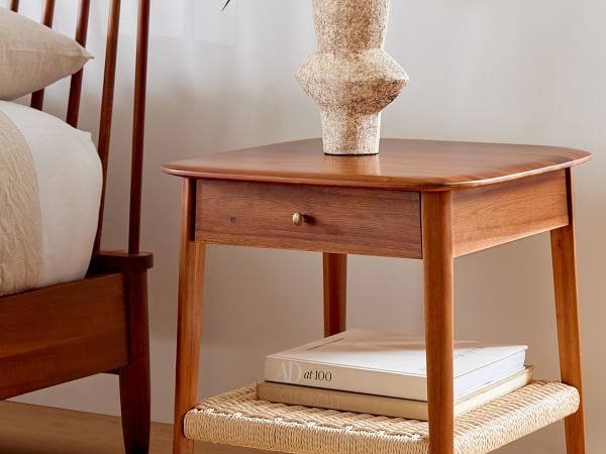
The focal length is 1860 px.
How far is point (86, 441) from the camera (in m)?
3.209
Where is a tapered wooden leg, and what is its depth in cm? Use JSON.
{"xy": [439, 377], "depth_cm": 243.4}
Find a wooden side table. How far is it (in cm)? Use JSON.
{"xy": [385, 225], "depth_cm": 244.8}
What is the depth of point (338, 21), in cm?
262.2
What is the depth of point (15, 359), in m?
2.779
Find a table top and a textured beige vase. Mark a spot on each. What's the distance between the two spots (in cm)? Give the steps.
Table top: pixel (384, 165), depth ≈ 252.2 cm
Textured beige vase: pixel (350, 69), depth ≈ 262.4 cm
Gap across the image ≈ 15.1 cm
Depth gap = 262.4 - 252.2 = 10.2 cm
Distance = √(gap across the image² + depth gap²) = √(15.1² + 10.2²) = 18.2 cm
